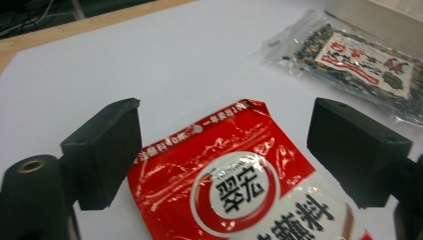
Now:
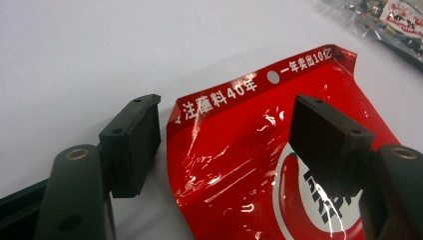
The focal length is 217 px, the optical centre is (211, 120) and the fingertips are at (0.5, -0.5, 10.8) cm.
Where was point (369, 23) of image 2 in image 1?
[303, 66]
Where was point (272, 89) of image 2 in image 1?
[198, 136]
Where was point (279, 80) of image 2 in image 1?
[203, 130]
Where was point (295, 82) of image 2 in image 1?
[217, 128]
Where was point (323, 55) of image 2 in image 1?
[241, 106]
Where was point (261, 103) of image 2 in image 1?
[189, 146]
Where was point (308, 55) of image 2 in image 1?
[227, 109]
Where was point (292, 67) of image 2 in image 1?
[213, 119]
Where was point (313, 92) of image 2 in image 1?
[232, 132]
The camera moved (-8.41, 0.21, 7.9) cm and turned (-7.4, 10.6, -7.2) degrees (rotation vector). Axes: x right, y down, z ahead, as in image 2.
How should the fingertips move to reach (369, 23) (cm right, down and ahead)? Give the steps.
In image 1: (303, 66)
Lens distortion: small
With the camera's turn undone = (303, 66) rotated by (7.4, -10.6, 7.2) degrees = (269, 49)
Shift in x = 269 - 369 = -100 px
Pixels from centre = 269 - 211 = 58 px
Depth = (focal length * move right - pixels from centre * move ahead) / shift = (217 * (-8.41) - 58 * 7.9) / (-100) = (-1824.97 - 458.2) / (-100) = -2283.17 / (-100) = 22.8 cm
Right of the camera ≈ 16.8 cm
Down from the camera ≈ -10.3 cm
Offset = (right, down, depth) - fingertips = (16.8, -10.3, 22.8) - (0.5, -0.5, 10.8) = (16.3, -9.8, 12.0) cm
Between the fingers? no
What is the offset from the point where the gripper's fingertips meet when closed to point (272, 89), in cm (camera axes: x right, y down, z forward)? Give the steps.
In image 1: (198, 136)
Lens distortion: small
With the camera's turn undone = (198, 136) rotated by (7.4, -10.6, 7.2) degrees = (157, 104)
Shift in x = 157 - 272 = -115 px
Pixels from centre = 157 - 211 = -54 px
Depth = (focal length * move right - pixels from centre * move ahead) / shift = (217 * (-8.41) - (-54) * 7.9) / (-115) = (-1824.97 - (-426.6)) / (-115) = -1398.37 / (-115) = 12.2 cm
Right of the camera = (x - centre x) * depth / focal length = (272 - 211) * 12.2 / 217 = 3.4 cm
Down from the camera = (y - centre y) * depth / focal length = (89 - 120) * 12.2 / 217 = -1.7 cm
Offset = (right, down, depth) - fingertips = (3.4, -1.7, 12.2) - (0.5, -0.5, 10.8) = (2.9, -1.2, 1.4) cm
Between the fingers? no
